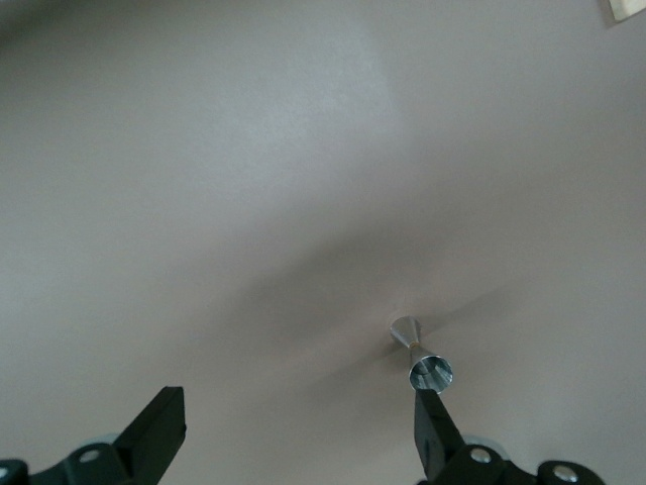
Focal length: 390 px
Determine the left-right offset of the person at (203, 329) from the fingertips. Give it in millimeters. This image doesn't seem to have a person in it.
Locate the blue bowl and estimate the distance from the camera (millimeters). No blue bowl in view, so I can't say.
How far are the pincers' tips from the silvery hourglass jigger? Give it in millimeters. roughly 293 mm
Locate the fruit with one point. I can't spot any fruit.
